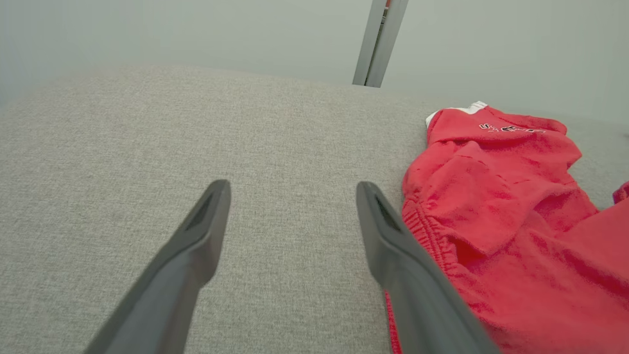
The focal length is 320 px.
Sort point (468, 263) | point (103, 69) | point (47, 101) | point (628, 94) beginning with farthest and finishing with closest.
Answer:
point (628, 94), point (103, 69), point (47, 101), point (468, 263)

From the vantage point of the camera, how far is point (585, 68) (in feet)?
2.77

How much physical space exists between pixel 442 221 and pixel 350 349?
0.09 metres

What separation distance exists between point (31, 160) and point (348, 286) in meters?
0.28

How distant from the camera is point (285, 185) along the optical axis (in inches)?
10.27

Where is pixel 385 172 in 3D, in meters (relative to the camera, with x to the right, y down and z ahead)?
(0.065, -0.004, 0.298)

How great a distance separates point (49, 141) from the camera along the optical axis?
0.26 meters

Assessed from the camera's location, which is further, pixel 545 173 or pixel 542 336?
pixel 545 173

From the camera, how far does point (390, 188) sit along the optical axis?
0.28 m

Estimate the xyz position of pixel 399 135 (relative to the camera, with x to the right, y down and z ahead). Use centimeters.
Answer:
(9.4, -4.7, 35.9)

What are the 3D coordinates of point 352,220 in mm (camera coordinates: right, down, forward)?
(29, 33, 246)

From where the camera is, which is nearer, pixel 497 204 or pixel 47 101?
pixel 497 204

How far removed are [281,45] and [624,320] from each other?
72.7 cm

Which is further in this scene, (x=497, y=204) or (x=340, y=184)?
(x=340, y=184)

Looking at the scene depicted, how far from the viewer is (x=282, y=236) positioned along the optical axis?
22.2 cm

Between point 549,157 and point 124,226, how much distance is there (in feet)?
1.24

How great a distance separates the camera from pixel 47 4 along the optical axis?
2.105 ft

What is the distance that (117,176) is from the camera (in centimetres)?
23.7

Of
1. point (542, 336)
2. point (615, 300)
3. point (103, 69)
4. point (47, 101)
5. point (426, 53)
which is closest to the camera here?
point (542, 336)

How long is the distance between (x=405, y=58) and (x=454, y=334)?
2.690 ft

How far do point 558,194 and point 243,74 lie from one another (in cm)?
38.7

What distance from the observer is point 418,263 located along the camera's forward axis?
7.7 centimetres

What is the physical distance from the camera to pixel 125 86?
1.202ft
